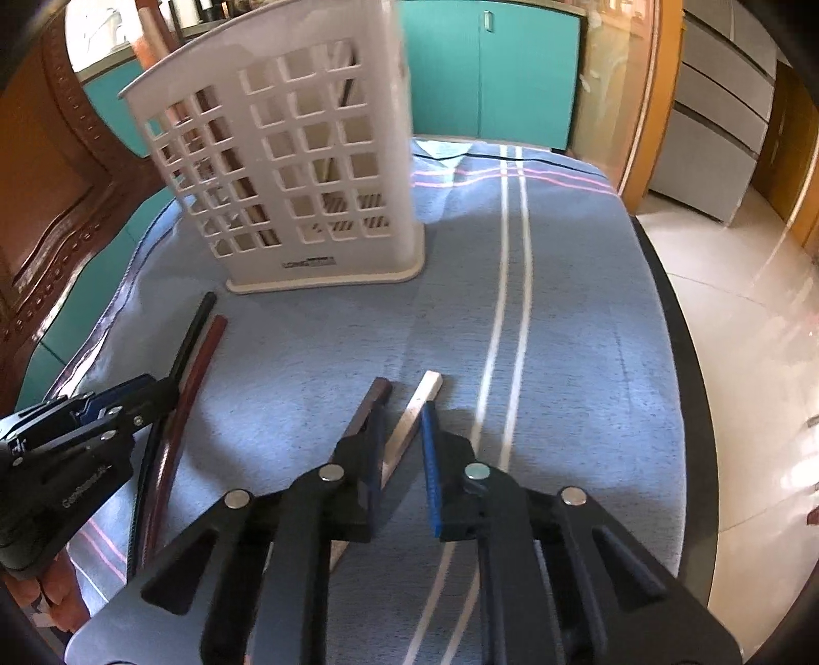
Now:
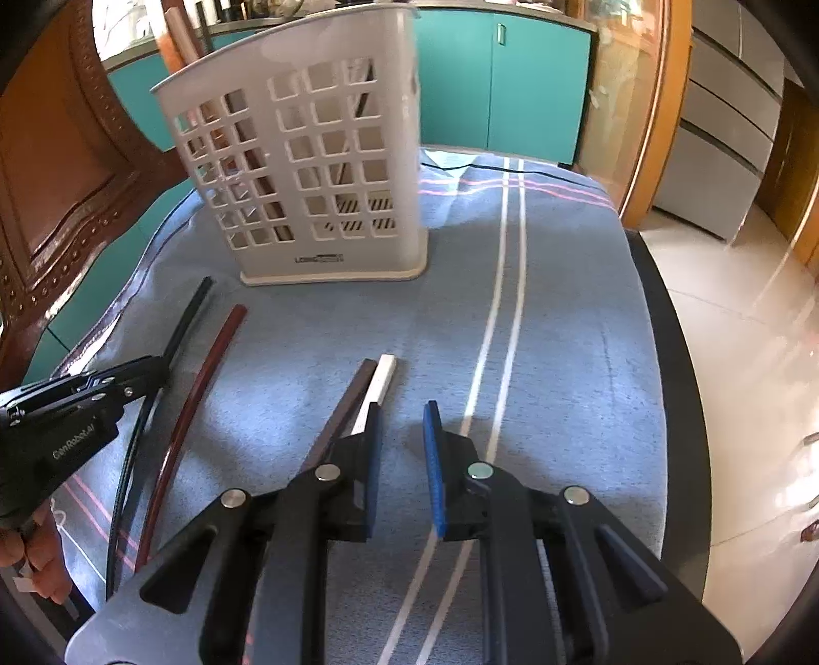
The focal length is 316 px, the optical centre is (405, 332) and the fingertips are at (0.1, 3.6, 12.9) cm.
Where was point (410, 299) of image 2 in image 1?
[408, 303]
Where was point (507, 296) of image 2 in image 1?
[512, 297]
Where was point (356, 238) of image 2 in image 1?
[347, 239]
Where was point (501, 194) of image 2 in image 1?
[500, 184]
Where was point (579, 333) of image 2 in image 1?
[591, 335]
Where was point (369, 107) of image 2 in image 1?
[354, 96]
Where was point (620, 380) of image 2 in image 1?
[636, 385]
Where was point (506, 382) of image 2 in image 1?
[516, 392]
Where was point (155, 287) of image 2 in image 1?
[141, 300]
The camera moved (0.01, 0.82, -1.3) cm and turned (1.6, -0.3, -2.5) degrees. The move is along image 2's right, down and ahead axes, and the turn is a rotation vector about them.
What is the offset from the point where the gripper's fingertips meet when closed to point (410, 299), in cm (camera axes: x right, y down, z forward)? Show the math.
Same point in image 1: (408, 303)
Lens distortion: small
With the camera's turn undone = (408, 303) rotated by (-1.6, 0.3, 2.5) degrees = (411, 312)
Parallax in y = 312 - 299 = 13 px
Pixels from centre = 312 - 332 = -20 px
Depth = (focal length · move down - pixels from centre · move ahead) / parallax = (316 · 0.82 - (-20) · (-1.3)) / 13 = (259.12 - 26) / 13 = 233.12 / 13 = 17.9 cm
Right of the camera = (x - centre x) · depth / focal length = (410 - 405) · 17.9 / 316 = 0.3 cm
Down from the camera = (y - centre y) · depth / focal length = (299 - 332) · 17.9 / 316 = -1.9 cm
Offset = (right, down, depth) - fingertips = (0.3, -1.9, 17.9) - (0.1, 3.6, 12.9) = (0.2, -5.5, 5.0) cm
Between the fingers? no
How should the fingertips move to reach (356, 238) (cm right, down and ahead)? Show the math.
Same point in image 1: (347, 239)
Lens distortion: small
With the camera's turn undone = (347, 239) rotated by (-1.6, 0.3, 2.5) degrees = (353, 246)
Parallax in y = 246 - 238 = 8 px, too small to triangulate
Depth by eye ≈ 17.3 cm
Right of the camera ≈ -2.8 cm
Down from the camera ≈ -5.4 cm
Offset = (right, down, depth) - fingertips = (-2.8, -5.4, 17.3) - (0.1, 3.6, 12.9) = (-2.9, -9.0, 4.4) cm
Between the fingers? no
